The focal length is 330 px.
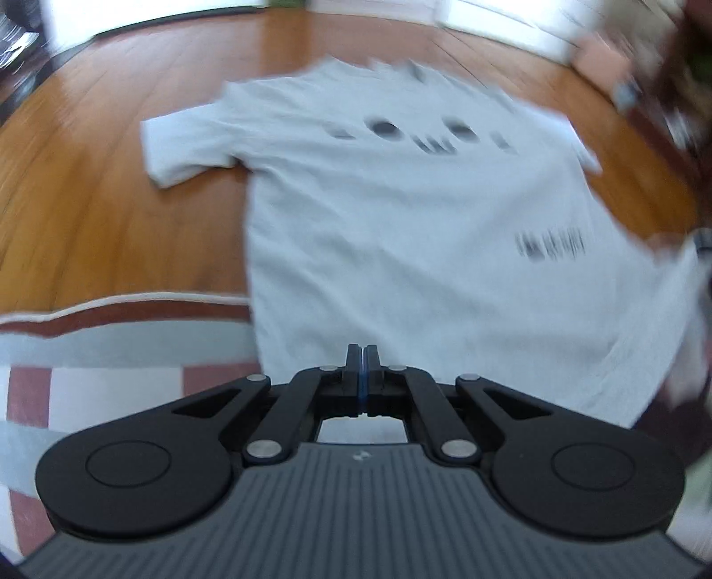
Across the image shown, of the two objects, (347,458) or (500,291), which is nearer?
(347,458)

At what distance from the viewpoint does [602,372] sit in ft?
0.877

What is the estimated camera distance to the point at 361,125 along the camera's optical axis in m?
0.391

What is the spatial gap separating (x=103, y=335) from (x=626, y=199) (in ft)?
2.633

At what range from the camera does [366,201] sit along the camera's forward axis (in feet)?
1.034

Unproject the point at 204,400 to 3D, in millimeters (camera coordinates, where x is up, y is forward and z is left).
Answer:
(-29, 83, 43)

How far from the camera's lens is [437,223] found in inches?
12.55

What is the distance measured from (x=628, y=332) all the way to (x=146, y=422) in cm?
44.0

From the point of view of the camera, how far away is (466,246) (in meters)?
0.311

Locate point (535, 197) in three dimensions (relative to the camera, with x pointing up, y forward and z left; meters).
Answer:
(0.127, 0.378, -0.230)

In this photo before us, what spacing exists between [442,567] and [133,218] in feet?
1.169

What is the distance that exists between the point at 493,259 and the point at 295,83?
0.382 m

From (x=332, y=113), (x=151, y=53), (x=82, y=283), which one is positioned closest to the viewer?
(x=82, y=283)

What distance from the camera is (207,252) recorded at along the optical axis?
267 millimetres

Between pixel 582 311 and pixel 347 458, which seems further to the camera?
pixel 582 311

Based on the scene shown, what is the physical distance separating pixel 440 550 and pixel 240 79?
59.4 cm

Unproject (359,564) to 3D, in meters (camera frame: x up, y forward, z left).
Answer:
(-0.039, 0.037, 0.000)

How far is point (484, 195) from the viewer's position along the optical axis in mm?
358

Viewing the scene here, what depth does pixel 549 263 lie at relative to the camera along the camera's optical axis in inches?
12.81

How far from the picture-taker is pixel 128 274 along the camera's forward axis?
244mm

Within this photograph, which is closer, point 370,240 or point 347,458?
point 347,458

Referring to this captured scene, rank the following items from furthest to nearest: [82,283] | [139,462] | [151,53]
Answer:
[151,53]
[82,283]
[139,462]

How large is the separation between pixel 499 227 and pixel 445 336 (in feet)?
0.508
